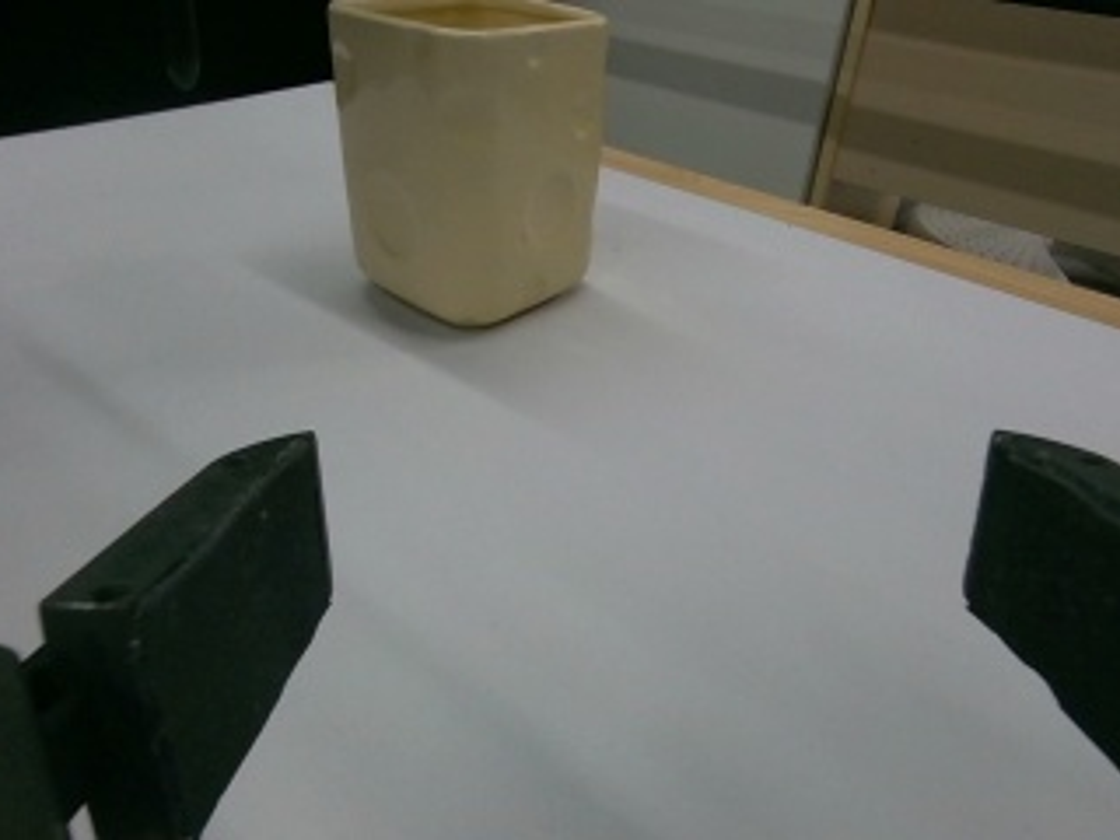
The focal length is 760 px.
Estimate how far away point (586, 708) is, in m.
0.171
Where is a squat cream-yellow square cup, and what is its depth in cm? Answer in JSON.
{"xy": [467, 78], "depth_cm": 24.1}
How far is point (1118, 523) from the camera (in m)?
0.075
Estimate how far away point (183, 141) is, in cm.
46.9
